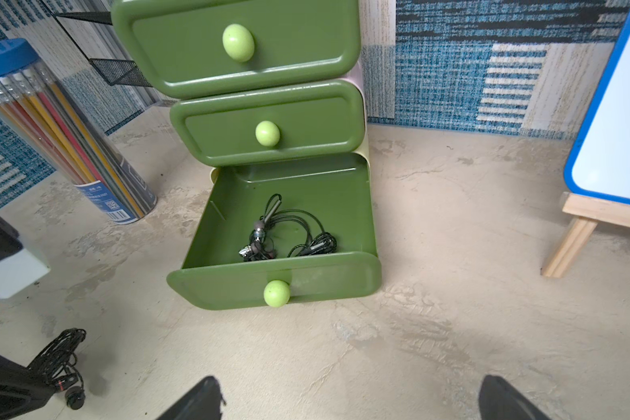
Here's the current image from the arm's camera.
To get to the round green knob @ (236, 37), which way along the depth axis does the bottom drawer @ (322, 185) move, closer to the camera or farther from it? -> Closer
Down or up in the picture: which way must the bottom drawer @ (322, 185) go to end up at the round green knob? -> Up
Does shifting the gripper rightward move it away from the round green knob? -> Yes
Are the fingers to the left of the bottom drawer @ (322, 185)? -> No
